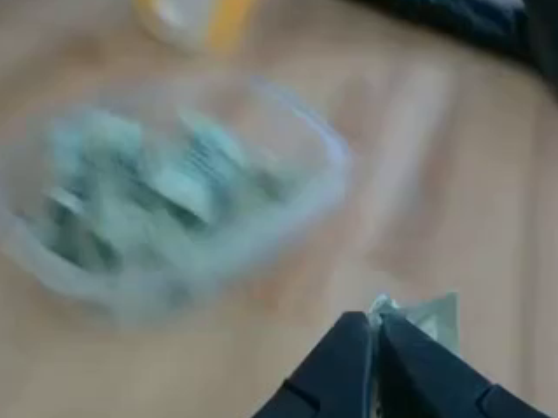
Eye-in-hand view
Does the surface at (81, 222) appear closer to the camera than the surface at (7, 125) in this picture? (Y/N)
Y
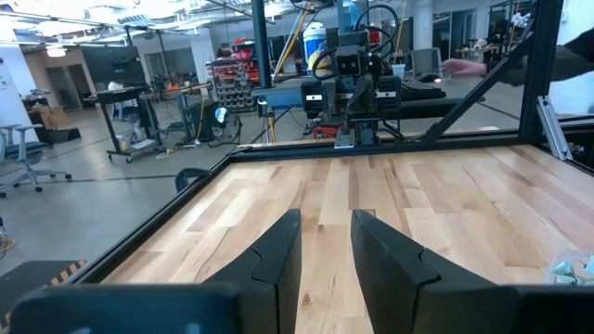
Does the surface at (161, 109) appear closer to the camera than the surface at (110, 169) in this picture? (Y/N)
N
